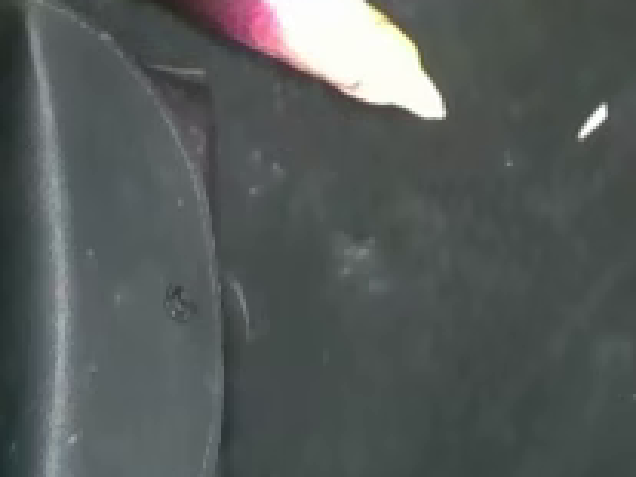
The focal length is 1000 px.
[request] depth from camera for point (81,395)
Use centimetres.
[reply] Approx. 24.6 centimetres.
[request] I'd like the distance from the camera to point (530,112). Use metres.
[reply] Approx. 0.388 metres.
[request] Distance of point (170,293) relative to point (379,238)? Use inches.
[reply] Approx. 3.7 inches.
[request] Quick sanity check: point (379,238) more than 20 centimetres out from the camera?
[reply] Yes.
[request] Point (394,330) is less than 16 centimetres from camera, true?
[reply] No.
